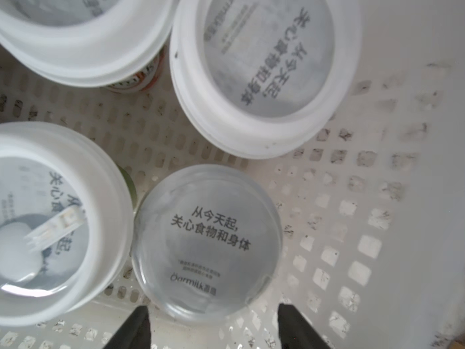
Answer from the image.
- Do you know how wide the flat-lid yogurt cup is? Say it as you would aloud.
- seventy-two millimetres
- What is the distance between the camera and the flat-lid yogurt cup? Say it as you would aloud.
- one hundred five millimetres
